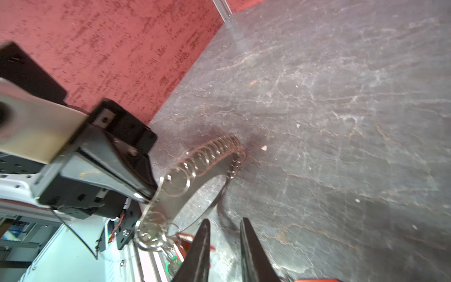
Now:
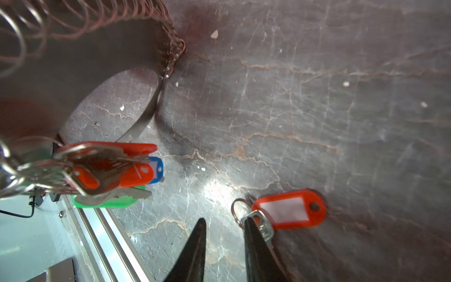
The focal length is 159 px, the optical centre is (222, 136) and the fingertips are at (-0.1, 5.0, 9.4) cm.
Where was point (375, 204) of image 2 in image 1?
out of view
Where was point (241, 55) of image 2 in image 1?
[282, 165]
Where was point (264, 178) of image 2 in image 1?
[301, 262]
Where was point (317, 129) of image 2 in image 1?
[340, 230]
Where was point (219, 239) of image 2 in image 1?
out of view
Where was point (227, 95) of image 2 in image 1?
[272, 190]
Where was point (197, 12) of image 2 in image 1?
[253, 132]
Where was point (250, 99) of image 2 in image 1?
[288, 197]
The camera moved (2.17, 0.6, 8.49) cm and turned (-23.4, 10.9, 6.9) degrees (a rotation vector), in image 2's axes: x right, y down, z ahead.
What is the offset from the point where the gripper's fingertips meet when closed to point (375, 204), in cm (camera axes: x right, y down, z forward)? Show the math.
In image 1: out of view, so can't triangulate
Depth ≈ 9.2 cm
Right of the camera ≈ 8.9 cm
Down from the camera ≈ 3.7 cm
From the fingertips = (right, down, depth) - fingertips = (8.9, 3.7, 9.2) - (-0.1, 5.0, 9.4) = (9.0, -1.3, -0.2) cm
Between the fingers? no
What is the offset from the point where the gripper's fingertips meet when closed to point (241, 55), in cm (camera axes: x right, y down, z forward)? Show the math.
In image 1: (282, 165)
Lens distortion: small, but non-square pixels can throw off triangulation
Depth ≈ 14.6 cm
Right of the camera ≈ 1.7 cm
Down from the camera ≈ -7.0 cm
From the fingertips = (right, down, depth) - fingertips = (1.7, -7.0, 14.6) - (-0.1, 5.0, 9.4) = (1.8, -12.0, 5.2) cm
Between the fingers? no
